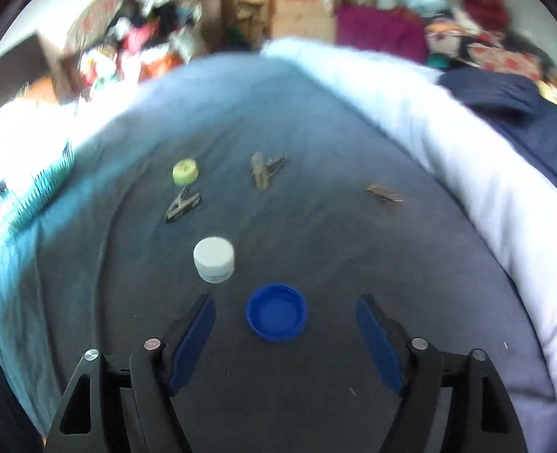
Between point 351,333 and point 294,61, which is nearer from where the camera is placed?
point 351,333

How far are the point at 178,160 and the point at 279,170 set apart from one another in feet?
0.449

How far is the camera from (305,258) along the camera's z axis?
0.586ft

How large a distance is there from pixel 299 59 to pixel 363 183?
0.605 m

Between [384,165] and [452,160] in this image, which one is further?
[384,165]

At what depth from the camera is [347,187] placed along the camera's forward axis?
0.236 m

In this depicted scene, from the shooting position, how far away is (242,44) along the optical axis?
94.15 inches

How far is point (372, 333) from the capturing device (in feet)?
0.274

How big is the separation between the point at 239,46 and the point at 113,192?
10.327ft

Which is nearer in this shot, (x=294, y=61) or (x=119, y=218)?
(x=119, y=218)

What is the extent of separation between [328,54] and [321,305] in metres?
0.602

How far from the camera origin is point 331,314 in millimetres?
148

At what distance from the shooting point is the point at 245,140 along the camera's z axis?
0.302 meters

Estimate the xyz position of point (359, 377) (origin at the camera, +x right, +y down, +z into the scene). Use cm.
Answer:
(5.1, 9.6, 11.7)

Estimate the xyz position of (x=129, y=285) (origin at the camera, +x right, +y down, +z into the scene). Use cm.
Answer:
(-12.4, 4.7, 15.8)

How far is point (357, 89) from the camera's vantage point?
35.7 cm

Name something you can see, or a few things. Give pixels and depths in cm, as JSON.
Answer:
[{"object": "white cap", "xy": [213, 260], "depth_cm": 15.6}, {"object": "yellow-green cap", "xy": [185, 172], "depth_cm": 23.7}, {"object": "dark blue bed cover", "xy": [323, 245], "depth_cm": 18.7}, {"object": "blue cap", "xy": [277, 312], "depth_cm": 14.8}]

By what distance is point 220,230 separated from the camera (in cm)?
19.7
